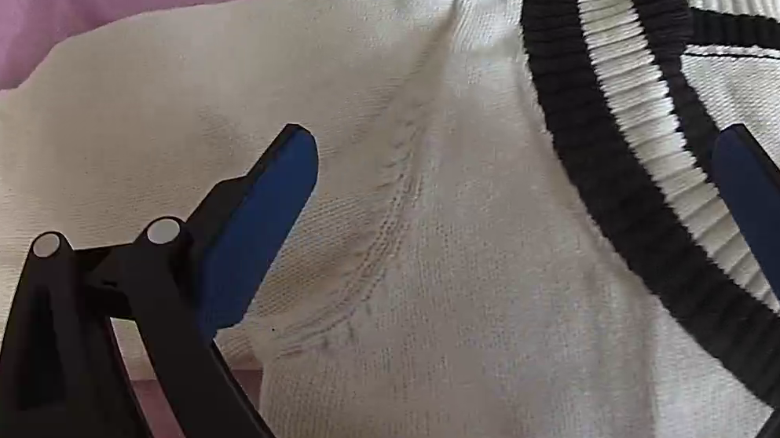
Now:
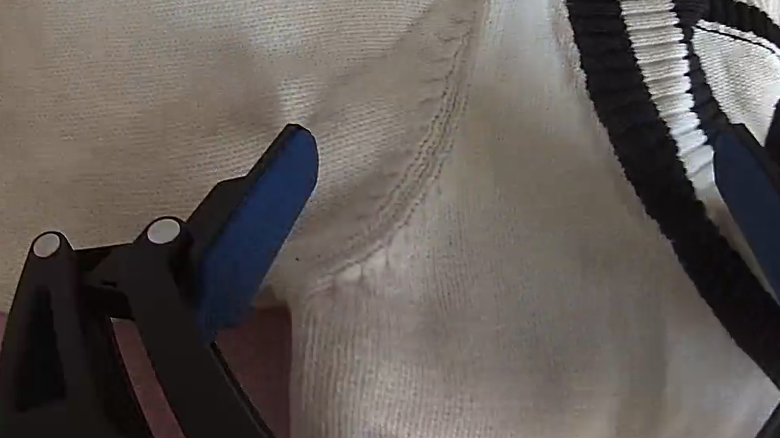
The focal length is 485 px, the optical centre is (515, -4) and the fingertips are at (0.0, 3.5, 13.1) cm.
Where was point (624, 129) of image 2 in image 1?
[596, 183]
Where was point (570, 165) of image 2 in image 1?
[537, 227]
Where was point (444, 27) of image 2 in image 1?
[404, 113]
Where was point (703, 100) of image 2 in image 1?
[698, 135]
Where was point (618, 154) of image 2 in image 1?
[591, 211]
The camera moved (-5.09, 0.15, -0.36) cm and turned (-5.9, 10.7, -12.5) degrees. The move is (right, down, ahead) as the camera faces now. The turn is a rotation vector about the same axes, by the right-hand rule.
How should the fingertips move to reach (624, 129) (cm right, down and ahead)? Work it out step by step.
In image 1: (596, 183)
Lens distortion: small
Without the rotation = (596, 183) rotated by (5.9, -10.7, 12.5) degrees = (469, 130)
Shift in x = 469 - 624 = -155 px
Pixels from centre = 469 - 515 = -46 px
Depth = (focal length * move right - pixels from centre * move ahead) / shift = (485 * (-5.09) - (-46) * (-0.36)) / (-155) = (-2468.65 - 16.56) / (-155) = -2485.21 / (-155) = 16.0 cm
Right of the camera: about 3.8 cm
Down from the camera: about 4.6 cm
Offset = (right, down, depth) - fingertips = (3.8, 4.6, 16.0) - (0.0, 3.5, 13.1) = (3.8, 1.1, 2.9) cm
Between the fingers? no
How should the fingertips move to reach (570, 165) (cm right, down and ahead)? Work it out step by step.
In image 1: (537, 227)
Lens distortion: significant, but it mostly cancels in the depth
Without the rotation = (537, 227) rotated by (5.9, -10.7, 12.5) degrees = (403, 162)
Shift in x = 403 - 570 = -167 px
Pixels from centre = 403 - 515 = -112 px
Depth = (focal length * move right - pixels from centre * move ahead) / shift = (485 * (-5.09) - (-112) * (-0.36)) / (-167) = (-2468.65 - 40.32) / (-167) = -2508.97 / (-167) = 15.0 cm
Right of the camera: about 1.8 cm
Down from the camera: about 5.5 cm
Offset = (right, down, depth) - fingertips = (1.8, 5.5, 15.0) - (0.0, 3.5, 13.1) = (1.8, 2.0, 1.9) cm
Between the fingers? no
